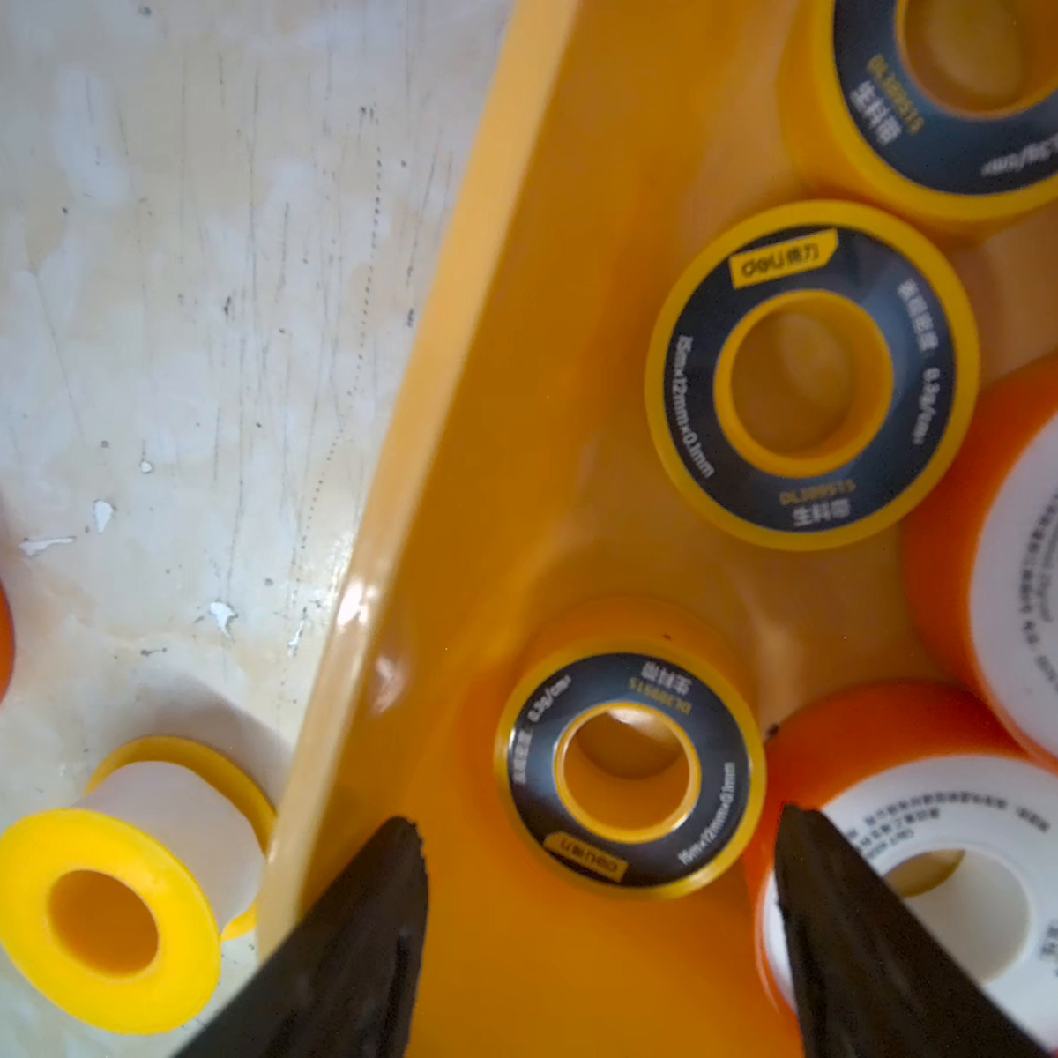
Edge to edge, how wide is the black-and-yellow roll at (x=630, y=743) in cm? Answer in JSON. Answer: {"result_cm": 5.4}
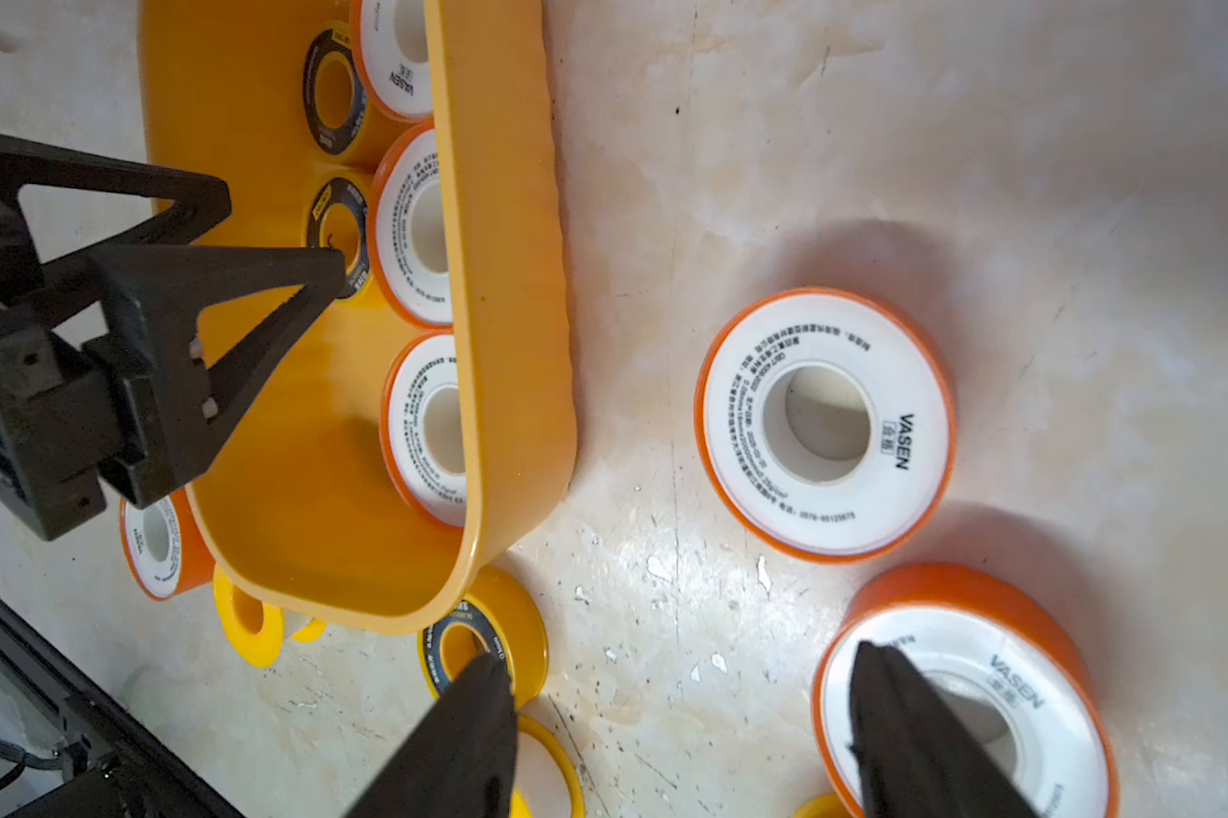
Edge to edge, how wide is the roll at (x=826, y=396) in cm? Answer in JSON. Answer: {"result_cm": 7.2}
